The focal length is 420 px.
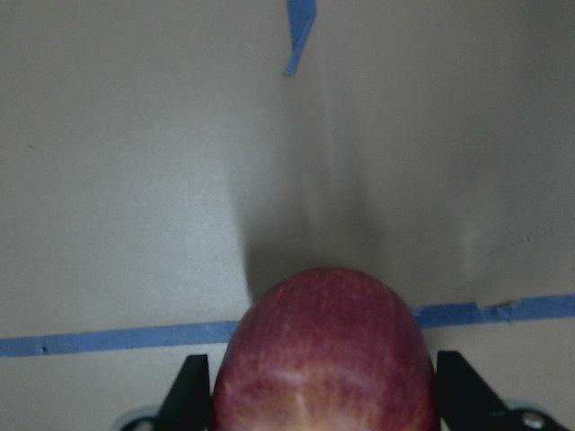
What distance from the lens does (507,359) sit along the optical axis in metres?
0.17

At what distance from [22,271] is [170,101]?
10.3cm

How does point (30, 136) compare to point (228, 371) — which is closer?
point (228, 371)

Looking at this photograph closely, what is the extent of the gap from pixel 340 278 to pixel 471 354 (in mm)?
63

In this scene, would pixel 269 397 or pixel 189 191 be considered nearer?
pixel 269 397

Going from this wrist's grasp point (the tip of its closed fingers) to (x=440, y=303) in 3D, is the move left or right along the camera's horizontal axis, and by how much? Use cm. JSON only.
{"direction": "right", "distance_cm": 4.8}

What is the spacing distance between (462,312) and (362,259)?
44mm

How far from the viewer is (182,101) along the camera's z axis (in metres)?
0.15

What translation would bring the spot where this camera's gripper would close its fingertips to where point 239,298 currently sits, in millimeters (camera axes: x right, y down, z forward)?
(-33, -23, 14)

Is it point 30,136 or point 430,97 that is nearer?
point 430,97

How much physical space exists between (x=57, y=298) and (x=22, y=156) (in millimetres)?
63

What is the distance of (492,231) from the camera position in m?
0.15

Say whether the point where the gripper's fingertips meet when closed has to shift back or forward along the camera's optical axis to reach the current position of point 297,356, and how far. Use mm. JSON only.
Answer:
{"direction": "back", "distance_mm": 29}

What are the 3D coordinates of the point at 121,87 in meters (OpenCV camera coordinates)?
(-0.063, -0.048, 0.156)

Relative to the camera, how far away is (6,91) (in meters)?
0.16

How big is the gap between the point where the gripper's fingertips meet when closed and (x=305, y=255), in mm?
42

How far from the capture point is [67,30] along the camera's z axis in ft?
0.50

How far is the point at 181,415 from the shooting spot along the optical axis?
11.3cm

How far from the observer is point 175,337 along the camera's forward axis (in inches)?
7.18

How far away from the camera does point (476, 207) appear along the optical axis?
0.15 m

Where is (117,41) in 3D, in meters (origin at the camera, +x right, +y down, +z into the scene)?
(-0.063, -0.063, 0.152)

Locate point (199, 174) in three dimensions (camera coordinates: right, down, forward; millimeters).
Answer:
(-35, -16, 162)

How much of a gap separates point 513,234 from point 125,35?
159 mm

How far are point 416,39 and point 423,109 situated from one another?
0.076 ft

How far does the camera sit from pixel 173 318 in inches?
7.10
